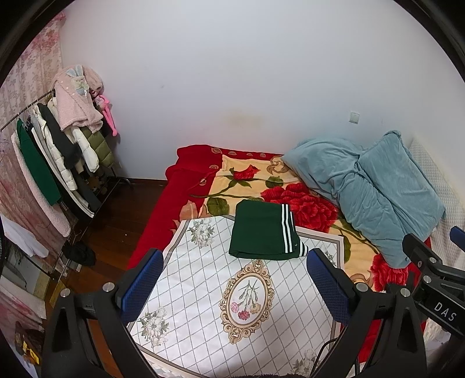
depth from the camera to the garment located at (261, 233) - 75 centimetres
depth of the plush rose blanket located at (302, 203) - 92 centimetres
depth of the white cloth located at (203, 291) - 63 centimetres
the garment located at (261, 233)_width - 30 centimetres
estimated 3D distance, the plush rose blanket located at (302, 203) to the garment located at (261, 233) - 33 centimetres
